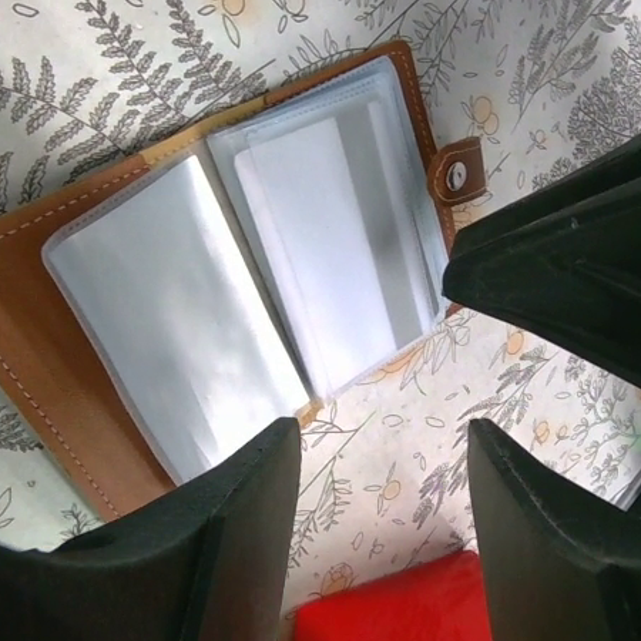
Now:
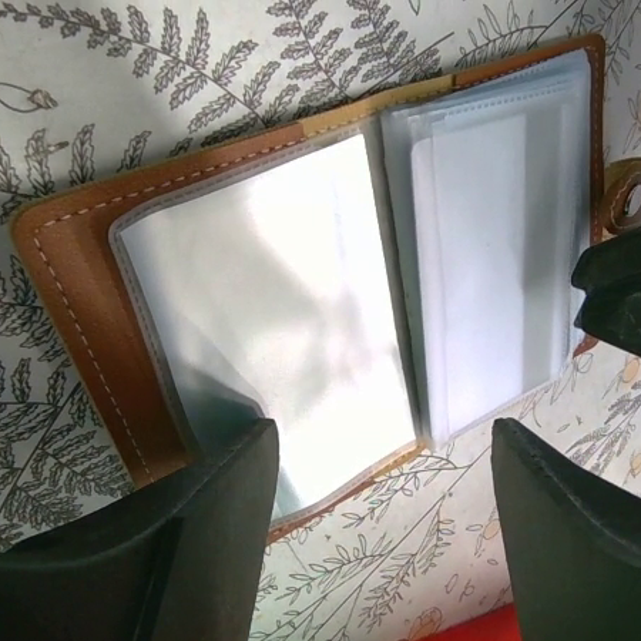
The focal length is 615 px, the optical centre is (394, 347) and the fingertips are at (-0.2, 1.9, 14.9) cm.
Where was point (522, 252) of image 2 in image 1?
[363, 229]
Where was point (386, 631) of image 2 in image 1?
[296, 584]
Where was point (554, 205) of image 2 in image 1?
[384, 188]
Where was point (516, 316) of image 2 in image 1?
[372, 284]
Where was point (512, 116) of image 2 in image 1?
[321, 120]
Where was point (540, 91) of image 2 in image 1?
[345, 96]
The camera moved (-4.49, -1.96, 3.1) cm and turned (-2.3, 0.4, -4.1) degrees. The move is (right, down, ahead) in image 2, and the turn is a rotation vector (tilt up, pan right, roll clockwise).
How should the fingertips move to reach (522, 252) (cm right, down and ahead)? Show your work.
Match in image 1: (363, 229)
Lens distortion: small
Corrected for the turn = (363, 229) rotated by (2.3, -0.4, 4.1) degrees = (368, 201)
Disparity in x = 368 - 522 = -154 px
Pixels from centre = 368 - 394 = -26 px
Depth = (focal length * move right - pixels from centre * move ahead) / disparity = (615 * (-4.49) - (-26) * 3.1) / (-154) = (-2761.35 - (-80.6)) / (-154) = -2680.75 / (-154) = 17.4 cm
Right of the camera = (x - centre x) * depth / focal length = (522 - 394) * 17.4 / 615 = 3.6 cm
Down from the camera = (y - centre y) * depth / focal length = (252 - 347) * 17.4 / 615 = -2.7 cm
From the fingertips = (right, down, depth) - fingertips = (3.6, -2.7, 17.4) - (-0.2, 1.9, 14.9) = (3.8, -4.6, 2.5) cm
Would the fingertips close on that exact spot? no
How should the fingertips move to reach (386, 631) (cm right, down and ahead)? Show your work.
Match in image 1: (296, 584)
Lens distortion: small
Corrected for the turn = (296, 584) rotated by (2.3, -0.4, 4.1) degrees = (277, 549)
Disparity in x = 277 - 386 = -109 px
Pixels from centre = 277 - 394 = -117 px
Depth = (focal length * move right - pixels from centre * move ahead) / disparity = (615 * (-4.49) - (-117) * 3.1) / (-109) = (-2761.35 - (-362.7)) / (-109) = -2398.65 / (-109) = 22.0 cm
Right of the camera = (x - centre x) * depth / focal length = (386 - 394) * 22.0 / 615 = -0.3 cm
Down from the camera = (y - centre y) * depth / focal length = (631 - 347) * 22.0 / 615 = 10.2 cm
From the fingertips = (right, down, depth) - fingertips = (-0.3, 10.2, 22.0) - (-0.2, 1.9, 14.9) = (-0.1, 8.3, 7.1) cm
Would the fingertips close on that exact spot? no
